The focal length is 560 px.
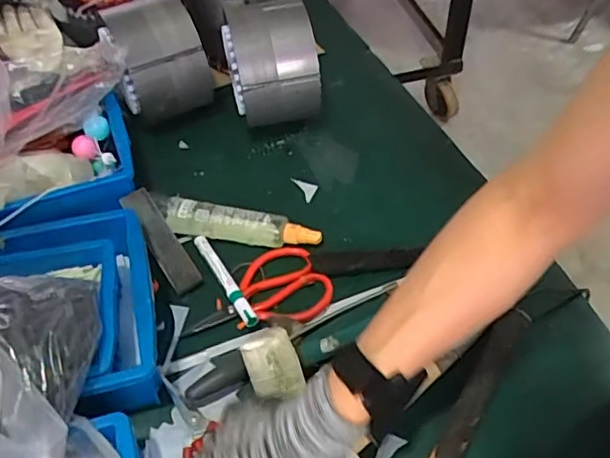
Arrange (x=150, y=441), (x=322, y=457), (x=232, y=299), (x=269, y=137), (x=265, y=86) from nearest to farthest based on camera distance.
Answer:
(x=322, y=457) → (x=150, y=441) → (x=232, y=299) → (x=265, y=86) → (x=269, y=137)

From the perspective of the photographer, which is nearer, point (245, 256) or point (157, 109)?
point (245, 256)

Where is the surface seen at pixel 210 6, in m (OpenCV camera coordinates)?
(-0.126, -0.297, 0.755)

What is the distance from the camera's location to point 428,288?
0.39 meters

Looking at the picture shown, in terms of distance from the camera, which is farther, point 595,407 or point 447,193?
point 447,193

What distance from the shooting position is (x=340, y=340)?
54.2cm

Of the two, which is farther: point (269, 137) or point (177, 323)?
point (269, 137)

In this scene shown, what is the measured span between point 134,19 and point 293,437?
54.1 centimetres

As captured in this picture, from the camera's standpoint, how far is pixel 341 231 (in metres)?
0.69

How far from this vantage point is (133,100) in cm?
74.0

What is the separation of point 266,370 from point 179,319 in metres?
0.15

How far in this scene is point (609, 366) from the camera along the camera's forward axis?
55.9 cm

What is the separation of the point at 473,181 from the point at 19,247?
52.9 cm

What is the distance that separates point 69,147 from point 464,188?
49.4 cm

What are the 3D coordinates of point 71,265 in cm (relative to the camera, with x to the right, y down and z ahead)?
(-23.0, 3.6, 56.3)

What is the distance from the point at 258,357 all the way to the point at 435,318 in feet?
0.61

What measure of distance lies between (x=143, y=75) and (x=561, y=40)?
5.936 feet

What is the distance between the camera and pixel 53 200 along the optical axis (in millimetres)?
605

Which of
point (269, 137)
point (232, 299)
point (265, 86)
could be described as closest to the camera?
point (232, 299)

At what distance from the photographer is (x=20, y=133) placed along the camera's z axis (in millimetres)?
644

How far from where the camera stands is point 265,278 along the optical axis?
0.63 meters

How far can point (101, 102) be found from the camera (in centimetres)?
69.2

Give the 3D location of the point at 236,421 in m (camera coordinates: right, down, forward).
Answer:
(-0.055, 0.155, 0.453)
